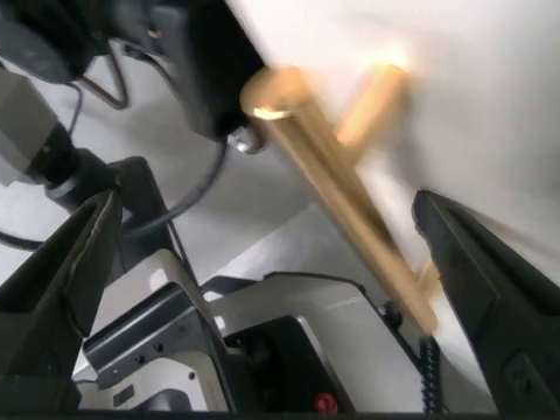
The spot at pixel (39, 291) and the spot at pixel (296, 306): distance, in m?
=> 0.516m
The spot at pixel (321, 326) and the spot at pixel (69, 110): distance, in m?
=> 0.508m
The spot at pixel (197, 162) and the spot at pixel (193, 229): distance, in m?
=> 0.188m
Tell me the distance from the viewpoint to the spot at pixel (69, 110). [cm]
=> 57.9cm
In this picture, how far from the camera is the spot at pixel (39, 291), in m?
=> 0.078m
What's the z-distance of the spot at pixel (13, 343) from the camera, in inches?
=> 2.5in
